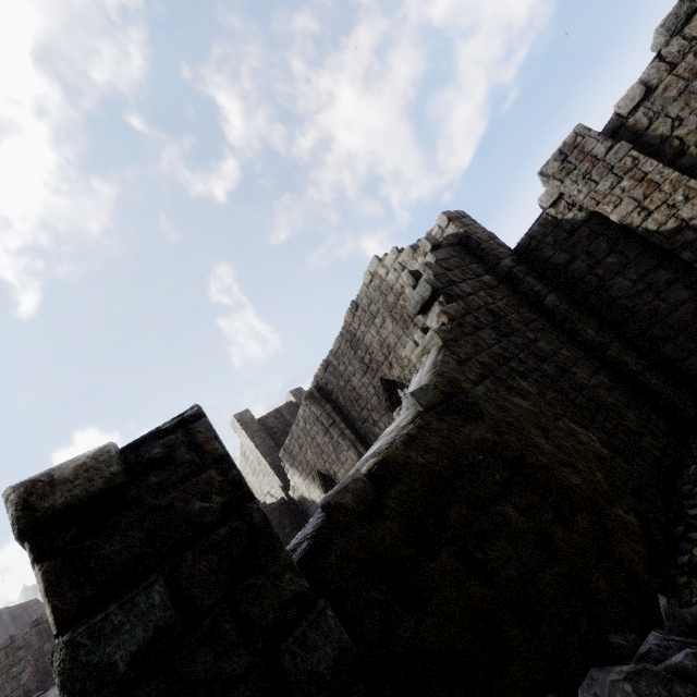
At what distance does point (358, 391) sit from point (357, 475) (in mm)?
11174

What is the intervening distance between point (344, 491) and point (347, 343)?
11054 millimetres

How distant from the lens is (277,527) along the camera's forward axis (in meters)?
21.5

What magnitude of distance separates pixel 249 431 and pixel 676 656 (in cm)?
2448

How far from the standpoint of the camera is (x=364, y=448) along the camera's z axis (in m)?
15.3

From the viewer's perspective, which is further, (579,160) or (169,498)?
(579,160)

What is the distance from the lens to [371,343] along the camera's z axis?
13.5 m

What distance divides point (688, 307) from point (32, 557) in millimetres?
11517

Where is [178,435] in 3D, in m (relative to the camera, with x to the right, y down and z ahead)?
(-1.45, 0.74, 2.97)

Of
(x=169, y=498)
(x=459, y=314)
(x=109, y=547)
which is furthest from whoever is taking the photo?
(x=459, y=314)

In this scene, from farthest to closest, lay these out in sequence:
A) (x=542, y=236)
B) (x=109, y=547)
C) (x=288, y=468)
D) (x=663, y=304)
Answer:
(x=288, y=468), (x=542, y=236), (x=663, y=304), (x=109, y=547)

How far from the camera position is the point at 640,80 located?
7918 mm

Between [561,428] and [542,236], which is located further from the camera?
[542,236]

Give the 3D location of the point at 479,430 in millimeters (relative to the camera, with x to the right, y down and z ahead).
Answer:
(1886, 1182, 5008)

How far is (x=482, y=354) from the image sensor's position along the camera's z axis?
6445 millimetres

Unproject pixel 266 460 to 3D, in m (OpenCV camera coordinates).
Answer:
(-5.64, 7.65, 23.89)

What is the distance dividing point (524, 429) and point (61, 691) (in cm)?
552

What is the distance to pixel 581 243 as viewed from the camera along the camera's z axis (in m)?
8.95

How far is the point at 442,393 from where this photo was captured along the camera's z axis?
17.5ft

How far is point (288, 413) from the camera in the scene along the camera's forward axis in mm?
27562

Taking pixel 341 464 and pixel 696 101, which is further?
pixel 341 464

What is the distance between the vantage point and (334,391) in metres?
16.1

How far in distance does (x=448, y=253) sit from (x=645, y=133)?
5.01 meters
